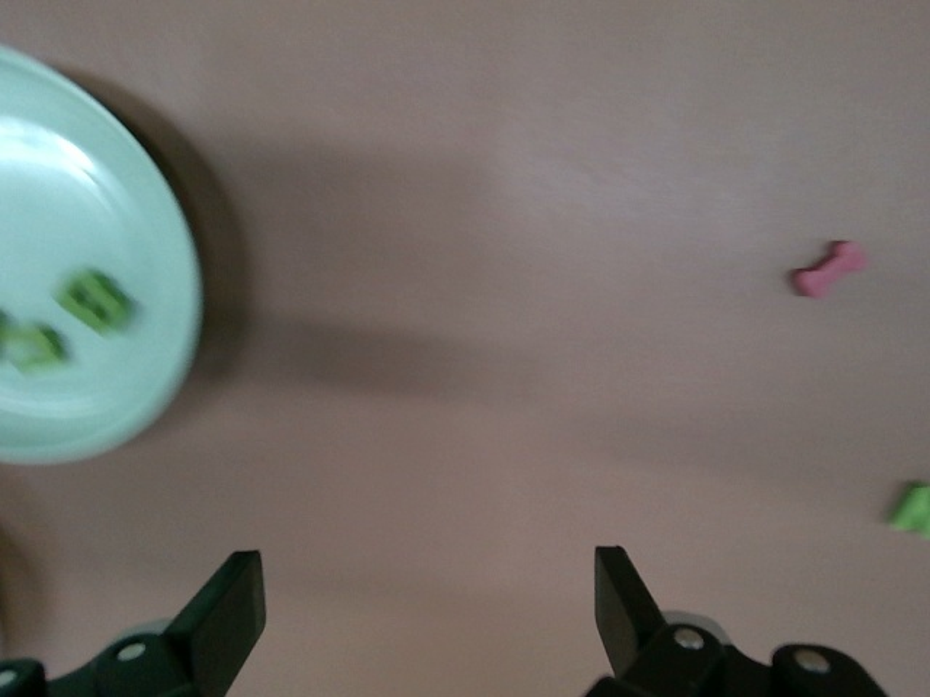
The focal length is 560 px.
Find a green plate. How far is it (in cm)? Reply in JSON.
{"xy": [89, 206], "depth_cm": 27.9}
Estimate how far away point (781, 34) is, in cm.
26.7
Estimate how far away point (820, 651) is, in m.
0.10
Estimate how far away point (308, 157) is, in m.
0.28
